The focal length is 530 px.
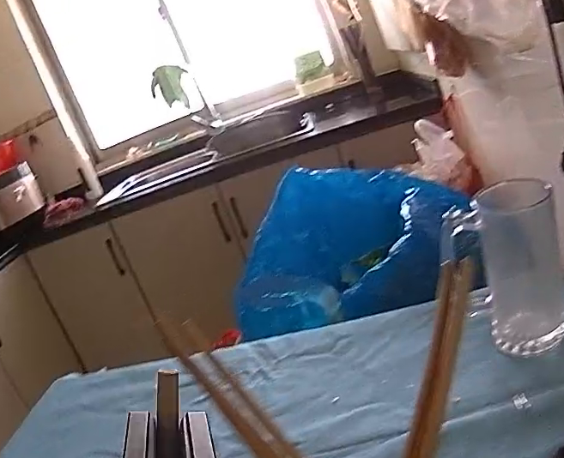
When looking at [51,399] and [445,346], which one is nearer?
[445,346]

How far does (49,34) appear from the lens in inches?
80.74

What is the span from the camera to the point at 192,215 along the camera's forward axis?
159.3 cm

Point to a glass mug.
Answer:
(522, 279)

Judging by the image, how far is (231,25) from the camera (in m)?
2.016

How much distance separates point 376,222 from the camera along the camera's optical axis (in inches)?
35.09

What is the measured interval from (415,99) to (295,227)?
821 mm

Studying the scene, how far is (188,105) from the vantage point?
1.867 meters

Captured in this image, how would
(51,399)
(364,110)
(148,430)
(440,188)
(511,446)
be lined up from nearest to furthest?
(148,430)
(511,446)
(51,399)
(440,188)
(364,110)

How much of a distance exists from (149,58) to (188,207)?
0.860m

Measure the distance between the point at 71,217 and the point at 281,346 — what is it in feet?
4.294

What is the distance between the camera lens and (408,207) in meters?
0.760

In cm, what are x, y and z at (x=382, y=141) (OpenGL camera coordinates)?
(29.5, 25.3, -149.3)

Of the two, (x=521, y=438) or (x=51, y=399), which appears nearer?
(x=521, y=438)

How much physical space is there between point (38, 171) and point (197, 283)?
3.292ft

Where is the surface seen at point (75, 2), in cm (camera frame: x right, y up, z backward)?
(-82.5, 100.6, -200.2)

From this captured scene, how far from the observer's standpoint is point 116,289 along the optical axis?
1.692 metres

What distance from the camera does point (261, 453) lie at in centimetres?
26.3
